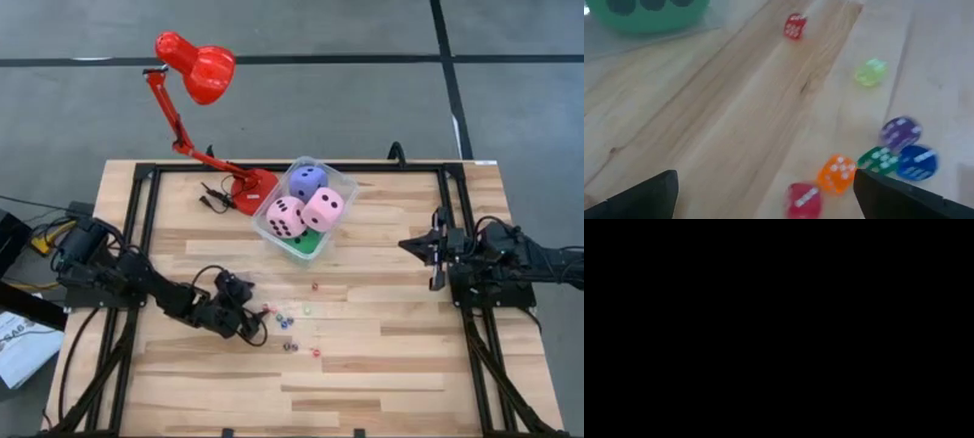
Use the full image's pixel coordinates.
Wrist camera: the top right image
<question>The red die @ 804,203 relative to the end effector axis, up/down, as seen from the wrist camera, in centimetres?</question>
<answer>down by 0.8 cm</answer>
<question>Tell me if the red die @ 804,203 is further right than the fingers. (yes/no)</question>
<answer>yes</answer>
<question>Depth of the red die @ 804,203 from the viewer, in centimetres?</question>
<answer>~10.6 cm</answer>
